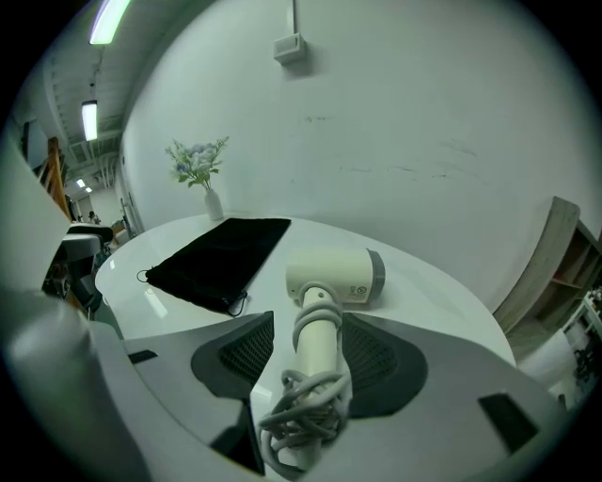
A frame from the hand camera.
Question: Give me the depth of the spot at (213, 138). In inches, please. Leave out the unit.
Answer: 19.5

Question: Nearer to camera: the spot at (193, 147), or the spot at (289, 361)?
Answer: spot at (289, 361)

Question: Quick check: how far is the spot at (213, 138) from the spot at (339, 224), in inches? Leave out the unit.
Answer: 26.1

